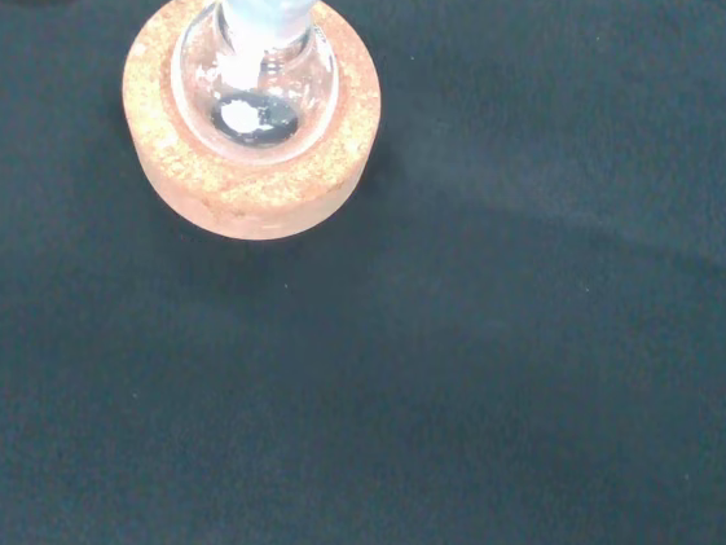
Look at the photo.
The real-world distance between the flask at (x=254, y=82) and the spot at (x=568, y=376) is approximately 5 inches.
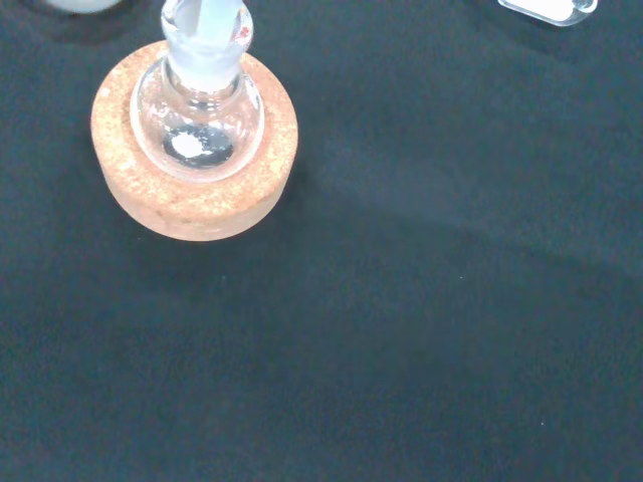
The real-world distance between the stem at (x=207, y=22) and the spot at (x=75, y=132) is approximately 4 inches.
